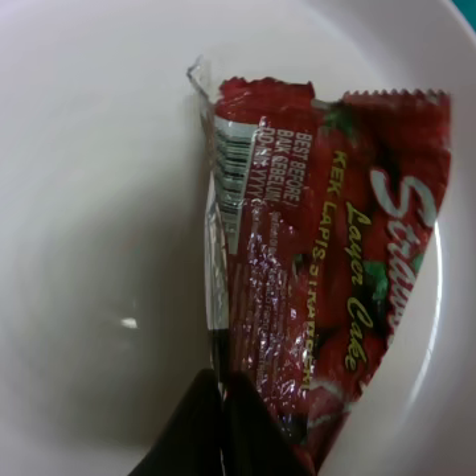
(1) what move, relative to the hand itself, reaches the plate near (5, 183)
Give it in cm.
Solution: About 5.6cm left, 3.7cm up and 3.5cm forward.
